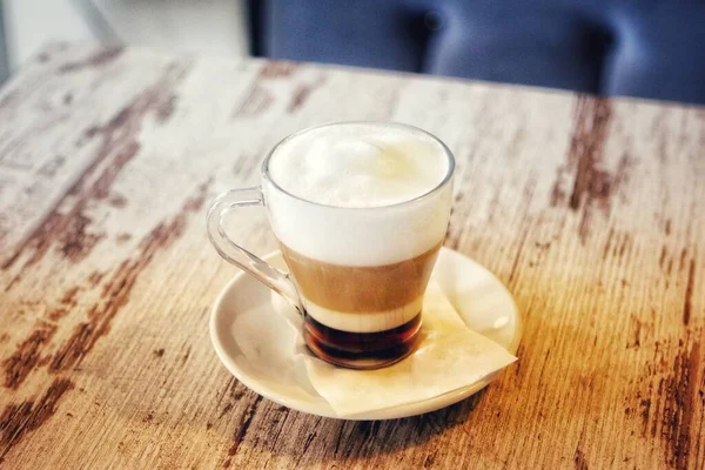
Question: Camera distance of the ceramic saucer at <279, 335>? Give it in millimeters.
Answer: 560

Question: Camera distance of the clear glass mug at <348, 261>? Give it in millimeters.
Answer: 512

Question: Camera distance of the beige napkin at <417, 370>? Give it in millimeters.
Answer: 528

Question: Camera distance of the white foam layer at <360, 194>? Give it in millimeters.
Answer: 501

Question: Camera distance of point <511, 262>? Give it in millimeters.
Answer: 629

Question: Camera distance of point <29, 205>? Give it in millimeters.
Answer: 676

